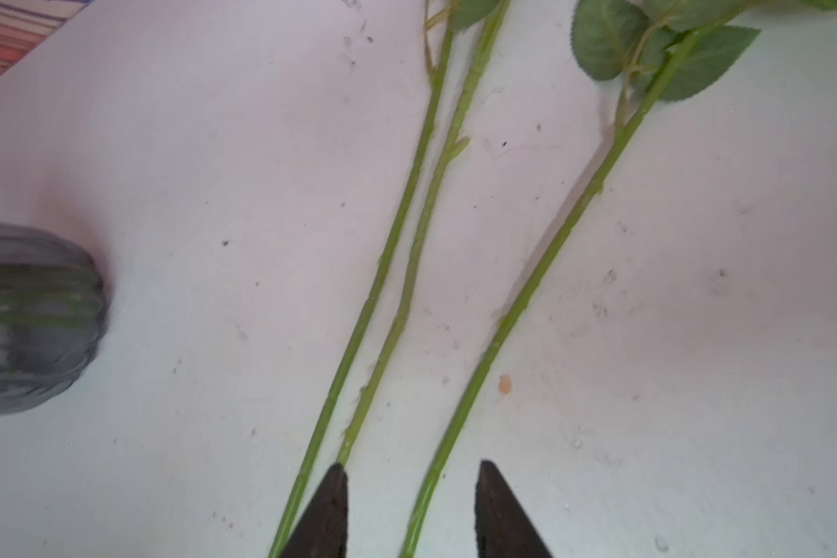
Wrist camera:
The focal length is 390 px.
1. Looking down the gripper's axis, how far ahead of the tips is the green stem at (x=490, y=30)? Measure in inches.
6.6 inches
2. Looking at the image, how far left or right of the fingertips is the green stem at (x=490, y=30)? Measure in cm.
right by 4.8 centimeters
